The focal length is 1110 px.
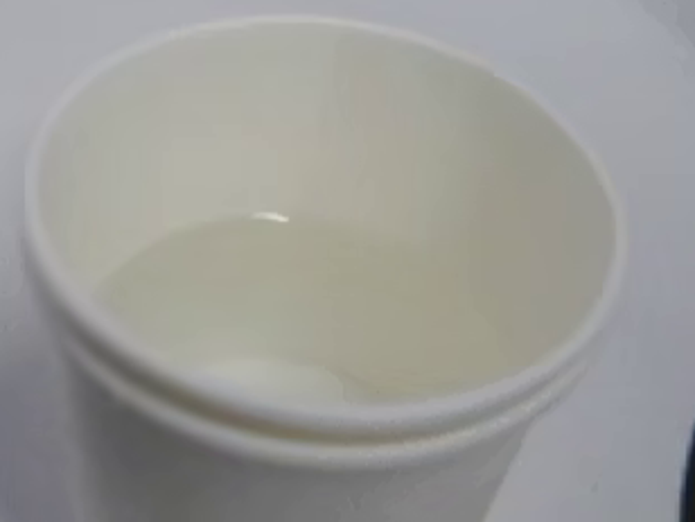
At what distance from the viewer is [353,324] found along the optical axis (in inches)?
7.32

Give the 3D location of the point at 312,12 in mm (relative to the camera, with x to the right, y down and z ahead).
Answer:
(-11, -76, 333)

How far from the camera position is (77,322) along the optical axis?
0.355ft

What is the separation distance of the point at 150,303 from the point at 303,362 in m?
0.038

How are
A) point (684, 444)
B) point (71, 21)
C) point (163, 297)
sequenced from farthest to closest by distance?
point (71, 21), point (684, 444), point (163, 297)

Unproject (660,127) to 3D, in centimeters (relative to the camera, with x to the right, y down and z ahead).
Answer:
(8.7, -3.7, 31.1)

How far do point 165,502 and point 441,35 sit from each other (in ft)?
0.793

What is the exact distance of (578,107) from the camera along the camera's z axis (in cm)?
31.3

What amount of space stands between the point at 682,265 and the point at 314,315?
0.114 m

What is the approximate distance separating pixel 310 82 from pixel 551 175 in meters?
0.037

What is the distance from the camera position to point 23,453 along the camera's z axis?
0.634ft

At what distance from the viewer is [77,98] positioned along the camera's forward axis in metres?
0.132

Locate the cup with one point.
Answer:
(314,389)

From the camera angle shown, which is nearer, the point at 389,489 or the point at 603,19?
the point at 389,489

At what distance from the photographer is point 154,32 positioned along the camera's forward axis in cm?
31.0

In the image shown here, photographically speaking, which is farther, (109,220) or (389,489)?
(109,220)

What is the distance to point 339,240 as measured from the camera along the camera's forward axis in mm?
174

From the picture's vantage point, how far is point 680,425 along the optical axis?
22.3 centimetres
